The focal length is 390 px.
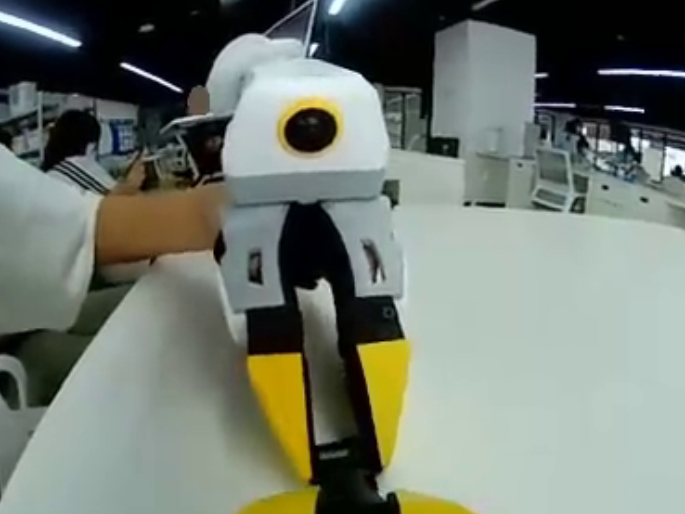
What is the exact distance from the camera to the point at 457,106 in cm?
468.8

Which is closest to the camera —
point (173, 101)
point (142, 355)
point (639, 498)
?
point (639, 498)

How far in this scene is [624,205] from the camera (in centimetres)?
226.5

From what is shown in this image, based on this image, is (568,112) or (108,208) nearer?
(108,208)

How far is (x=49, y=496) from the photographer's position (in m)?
0.10

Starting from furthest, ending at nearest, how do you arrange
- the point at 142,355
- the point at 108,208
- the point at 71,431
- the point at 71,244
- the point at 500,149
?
the point at 500,149
the point at 108,208
the point at 71,244
the point at 142,355
the point at 71,431

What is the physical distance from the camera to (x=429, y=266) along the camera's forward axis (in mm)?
364

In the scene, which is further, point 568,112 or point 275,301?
point 568,112

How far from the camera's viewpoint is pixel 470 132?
14.897 ft

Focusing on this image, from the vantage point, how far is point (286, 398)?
0.14 meters

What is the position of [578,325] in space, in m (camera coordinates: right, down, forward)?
(0.175, 0.045, 0.251)

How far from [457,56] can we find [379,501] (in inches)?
214.28

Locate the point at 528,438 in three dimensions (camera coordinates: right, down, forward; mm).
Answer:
(81, 77, 143)

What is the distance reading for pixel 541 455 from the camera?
13.2 cm

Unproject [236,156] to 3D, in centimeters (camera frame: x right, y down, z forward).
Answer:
(-4.8, -4.7, 17.2)

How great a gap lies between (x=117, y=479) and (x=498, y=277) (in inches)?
13.05

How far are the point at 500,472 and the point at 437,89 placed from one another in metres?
5.71

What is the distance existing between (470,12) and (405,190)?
3.66 meters

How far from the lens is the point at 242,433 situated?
148 millimetres

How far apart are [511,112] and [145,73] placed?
5.47 meters

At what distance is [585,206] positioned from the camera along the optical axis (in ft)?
8.93

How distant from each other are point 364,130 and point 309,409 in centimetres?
12.1

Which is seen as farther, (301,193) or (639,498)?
(301,193)
